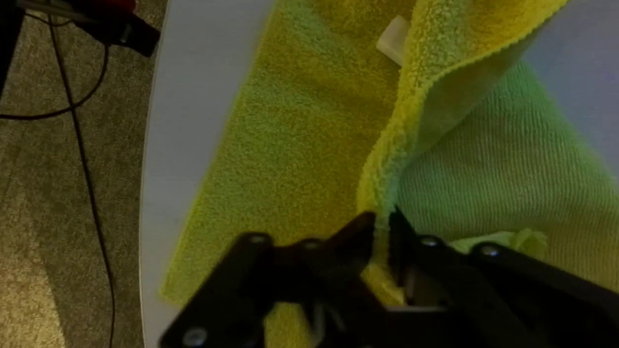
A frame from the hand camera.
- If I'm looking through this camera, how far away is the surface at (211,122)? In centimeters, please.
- About 22.5 centimeters.
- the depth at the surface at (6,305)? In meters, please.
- About 1.381 meters.
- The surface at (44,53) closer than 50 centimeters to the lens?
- No.
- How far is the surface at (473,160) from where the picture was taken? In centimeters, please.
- About 19.3 centimeters.
